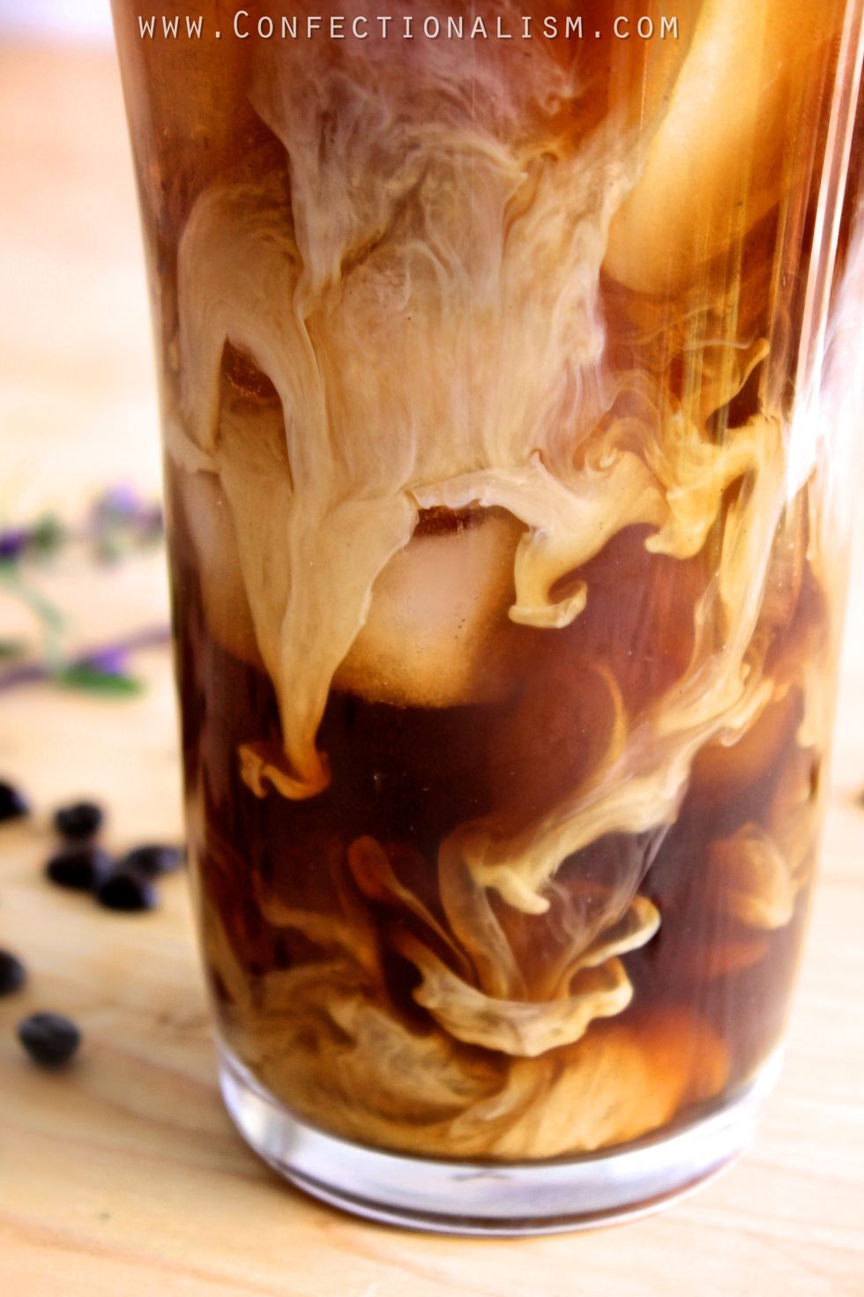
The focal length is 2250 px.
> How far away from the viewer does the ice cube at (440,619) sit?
21.5 cm
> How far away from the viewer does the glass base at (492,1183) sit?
23.5 cm
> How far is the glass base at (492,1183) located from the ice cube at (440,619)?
6.2 cm
